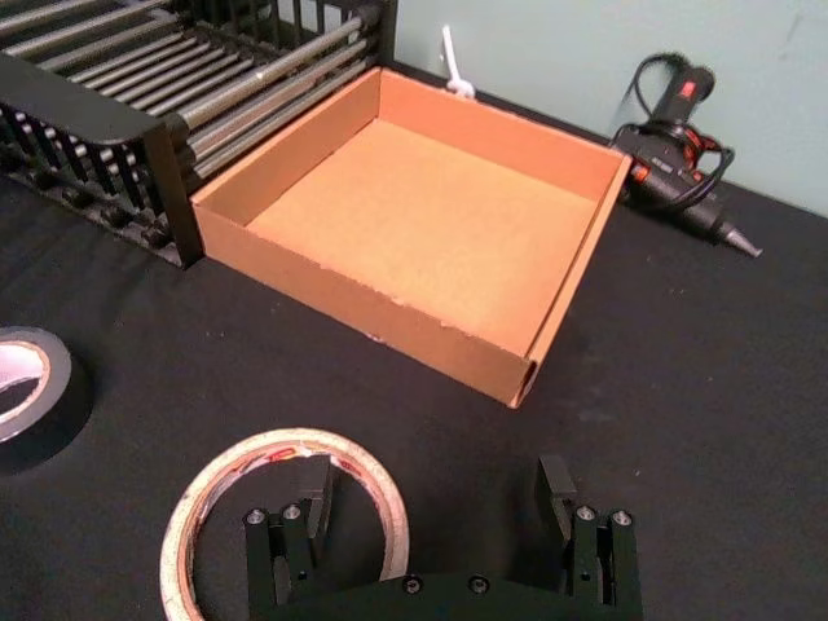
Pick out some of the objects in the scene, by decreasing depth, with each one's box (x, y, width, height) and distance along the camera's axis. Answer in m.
- white plastic hook: [442, 25, 33, 73], 0.440 m
- black heat gun: [612, 53, 149, 204], 0.345 m
- brown cardboard box: [193, 70, 436, 336], 0.331 m
- black metal roller rack: [0, 0, 396, 267], 0.230 m
- gray duct tape roll: [0, 327, 91, 147], 0.206 m
- beige masking tape roll: [160, 428, 249, 193], 0.199 m

